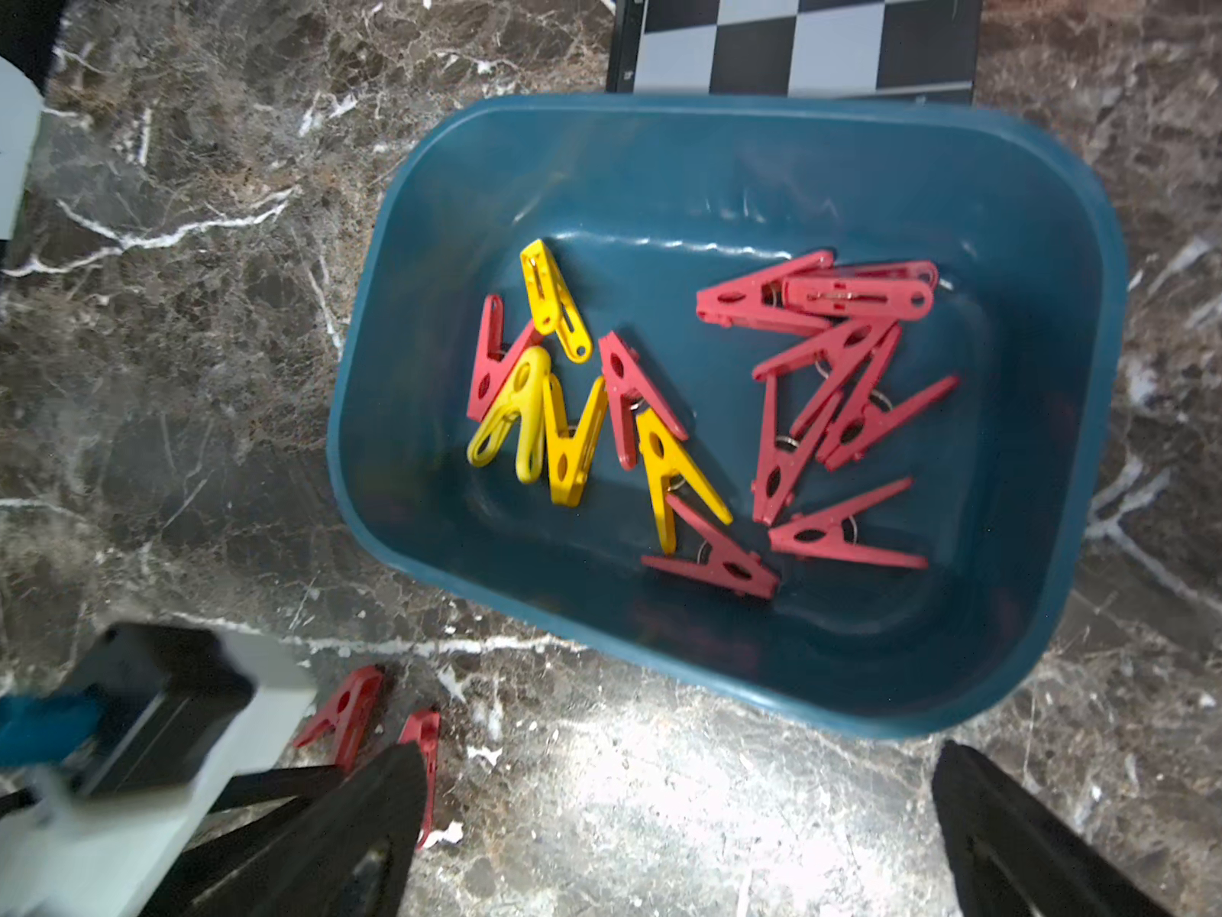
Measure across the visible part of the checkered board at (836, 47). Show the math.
Real size ≈ 14.2 cm
Edges: (613, 41), (975, 51)
Size in pixels = √((975 − 613)² + (51 − 41)²) = 362 px
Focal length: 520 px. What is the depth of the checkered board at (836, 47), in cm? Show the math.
Depth = focal length × real size / size in pixels = 520 × 14.2 / 362 = 20.4 cm
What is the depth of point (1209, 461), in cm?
17.5
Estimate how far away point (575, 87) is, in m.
0.259
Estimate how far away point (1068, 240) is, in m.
0.147
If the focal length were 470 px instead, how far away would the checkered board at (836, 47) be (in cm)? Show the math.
Depth = focal length × real size / size in pixels = 470 × 14.2 / 362 = 18.4 cm
